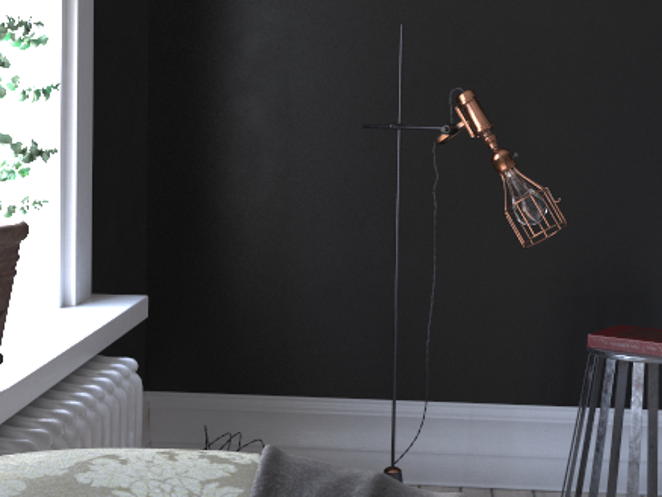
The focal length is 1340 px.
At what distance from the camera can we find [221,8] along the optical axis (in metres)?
5.28

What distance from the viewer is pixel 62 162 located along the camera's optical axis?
12.3 ft

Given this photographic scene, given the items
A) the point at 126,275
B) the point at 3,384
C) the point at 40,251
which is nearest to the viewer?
the point at 3,384

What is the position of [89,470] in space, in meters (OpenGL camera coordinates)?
(-0.24, -0.22, -1.33)

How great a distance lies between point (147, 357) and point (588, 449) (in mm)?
1776

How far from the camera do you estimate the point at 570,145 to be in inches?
206

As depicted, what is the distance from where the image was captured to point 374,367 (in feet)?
17.6

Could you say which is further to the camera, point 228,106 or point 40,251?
point 228,106

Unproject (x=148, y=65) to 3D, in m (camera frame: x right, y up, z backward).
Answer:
(-0.73, 0.73, -5.32)

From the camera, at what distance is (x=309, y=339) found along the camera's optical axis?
539 centimetres

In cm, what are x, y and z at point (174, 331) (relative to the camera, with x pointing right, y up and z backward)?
(-63, -33, -543)

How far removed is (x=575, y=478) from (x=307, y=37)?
2023 millimetres

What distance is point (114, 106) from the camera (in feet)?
15.7

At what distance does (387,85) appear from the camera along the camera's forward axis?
5.26m

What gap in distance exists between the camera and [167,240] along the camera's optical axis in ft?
17.7

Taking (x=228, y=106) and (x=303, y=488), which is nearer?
(x=303, y=488)

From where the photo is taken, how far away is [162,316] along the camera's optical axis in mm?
5428

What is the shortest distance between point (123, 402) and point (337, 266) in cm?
205

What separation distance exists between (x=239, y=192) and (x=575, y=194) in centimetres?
132

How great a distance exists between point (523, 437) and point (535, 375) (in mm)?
248

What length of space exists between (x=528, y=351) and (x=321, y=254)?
2.95 feet

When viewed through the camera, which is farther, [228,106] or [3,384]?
[228,106]

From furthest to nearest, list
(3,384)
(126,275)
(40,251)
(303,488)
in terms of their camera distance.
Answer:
(126,275)
(40,251)
(3,384)
(303,488)
